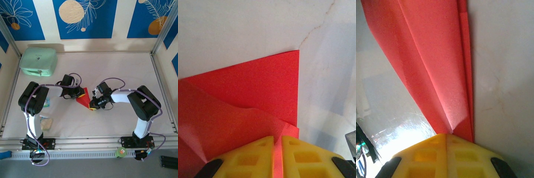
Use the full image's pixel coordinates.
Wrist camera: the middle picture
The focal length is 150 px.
1. Seen from my wrist camera, is the paper plane seen at (247, 92) above or below my line, and how far? Use a full sentence.
For the arm to point straight at the paper plane seen at (247, 92), its up/down shift in the gripper's own frame is 3.9 cm up.
2. Sideways distance, fingertips to the paper plane seen at (247, 92)? Use a full sentence.
Laterally, the paper plane seen at (247, 92) lies away from the gripper tips by 1.4 cm left.
